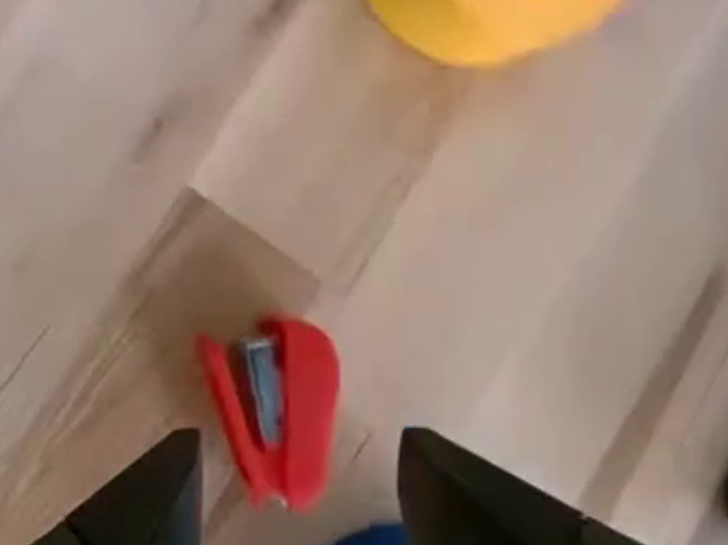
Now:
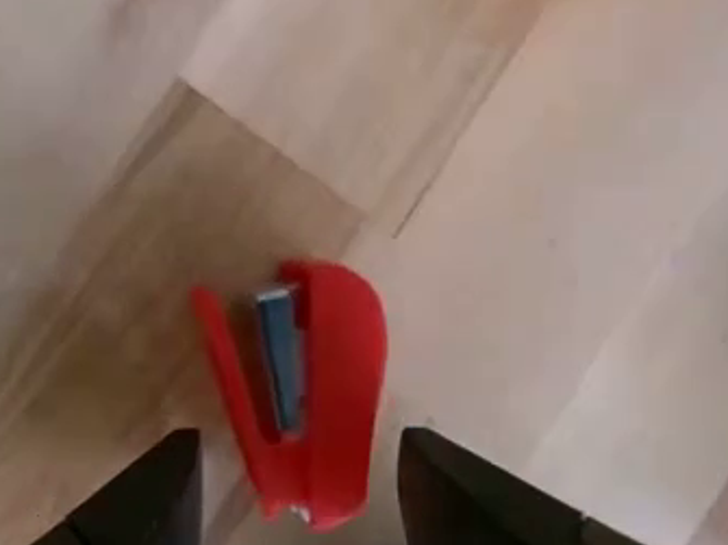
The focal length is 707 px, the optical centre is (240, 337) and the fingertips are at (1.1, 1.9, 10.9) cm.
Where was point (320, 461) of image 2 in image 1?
[293, 463]
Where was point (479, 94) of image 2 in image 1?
[402, 192]
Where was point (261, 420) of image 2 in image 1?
[251, 434]
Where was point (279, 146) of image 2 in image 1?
[260, 233]
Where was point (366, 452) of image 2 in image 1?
[324, 456]
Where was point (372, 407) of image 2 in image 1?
[329, 423]
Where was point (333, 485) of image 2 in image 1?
[303, 480]
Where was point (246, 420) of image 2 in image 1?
[239, 434]
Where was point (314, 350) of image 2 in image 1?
[287, 383]
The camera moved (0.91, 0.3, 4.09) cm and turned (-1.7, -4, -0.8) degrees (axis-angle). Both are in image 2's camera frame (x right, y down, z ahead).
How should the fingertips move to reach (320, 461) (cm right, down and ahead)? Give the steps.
In image 1: (293, 463)
Lens distortion: small
Corrected for the turn = (293, 463) rotated by (1.7, 4, 0.8) degrees = (341, 443)
Parallax in x = 341 − 320 = 21 px
Pixels from centre = 341 − 240 = 101 px
Depth = (focal length × move right − pixels from centre × move ahead) / parallax = (707 × 0.91 − 101 × 4.09) / 21 = (643.37 − 413.09) / 21 = 230.28 / 21 = 11.0 cm
Right of the camera = (x − centre x) × depth / focal length = (320 − 240) × 11.0 / 707 = 1.2 cm
Down from the camera = (y − centre y) × depth / focal length = (461 − 337) × 11.0 / 707 = 1.9 cm
From the fingertips = (right, down, depth) − fingertips = (1.2, 1.9, 11.0) − (1.1, 1.9, 10.9) = (0.1, 0.0, 0.1) cm
Is that point where the fingertips would close? yes
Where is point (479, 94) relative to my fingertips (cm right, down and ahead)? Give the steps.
In image 1: (402, 192)
Lens distortion: small
Corrected for the turn = (402, 192) rotated by (1.7, 4, 0.8) degrees = (458, 170)
Parallax in y = 170 − 94 = 76 px
Pixels from centre = 170 − 337 = -167 px
Depth = (focal length × move down − pixels from centre × move ahead) / parallax = (707 × 0.3 − (-167) × 4.09) / 76 = (212.1 − (-683.03)) / 76 = 895.13 / 76 = 11.8 cm
Right of the camera = (x − centre x) × depth / focal length = (479 − 240) × 11.8 / 707 = 4.0 cm
Down from the camera = (y − centre y) × depth / focal length = (94 − 337) × 11.8 / 707 = -4.1 cm
From the fingertips = (right, down, depth) − fingertips = (4.0, -4.1, 11.8) − (1.1, 1.9, 10.9) = (2.9, -6.0, 0.9) cm
Is that point where the fingertips would close? no
